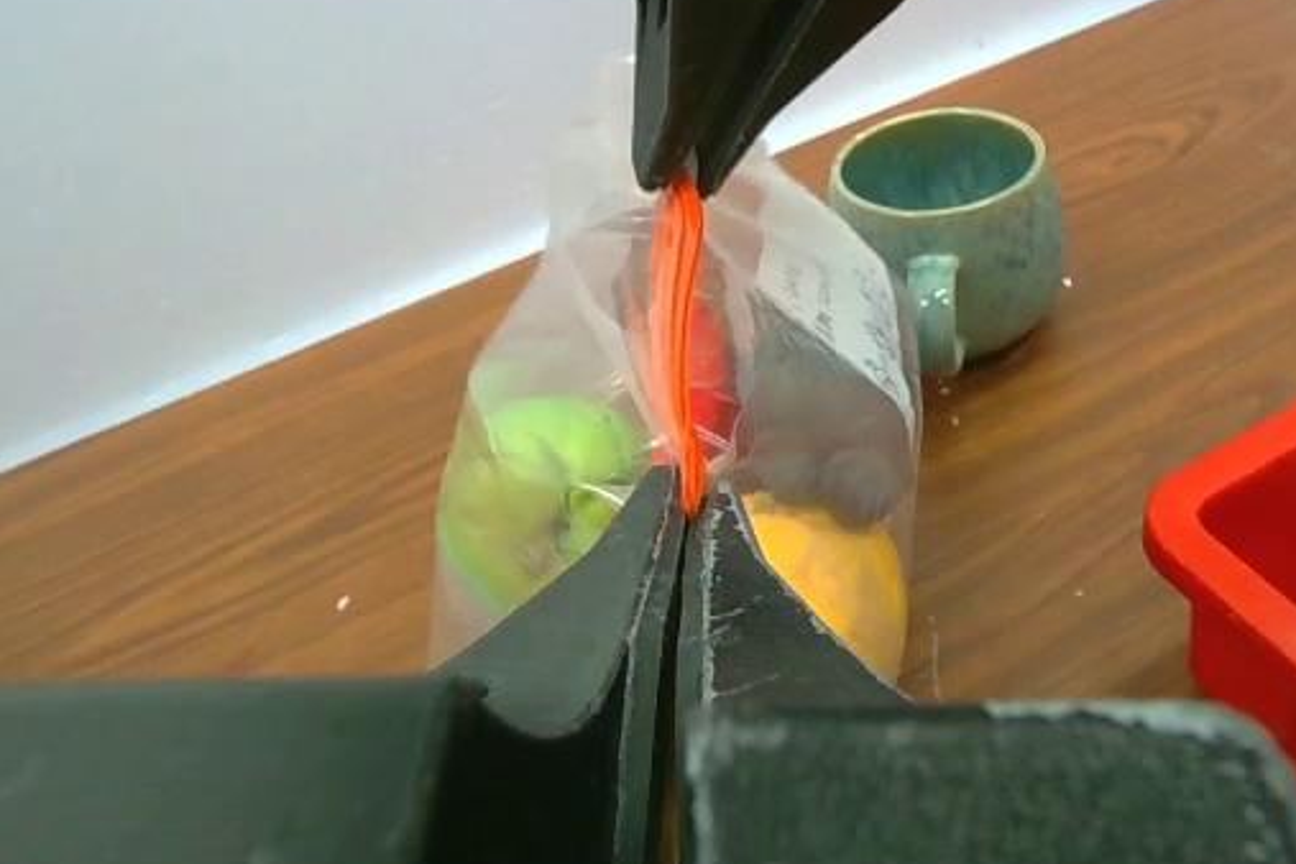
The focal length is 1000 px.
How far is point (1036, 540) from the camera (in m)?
0.37
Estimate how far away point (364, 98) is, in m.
0.53
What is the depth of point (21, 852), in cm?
3.0
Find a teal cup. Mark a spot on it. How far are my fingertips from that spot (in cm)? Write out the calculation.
Where the fingertips would meet: at (694, 503), depth: about 14.8 cm
Teal cup: at (975, 279), depth: about 40.7 cm
Ahead = object depth - fingertip depth = 40.7 - 14.8 = 25.9 cm
Right of the fingertips: about 10.0 cm
Down from the fingertips: about -4.8 cm
Total distance = sqrt(ahead^2 + right^2 + down^2) = sqrt(25.9^2 + 10.0^2 + (-4.8)^2) = 28.2 cm
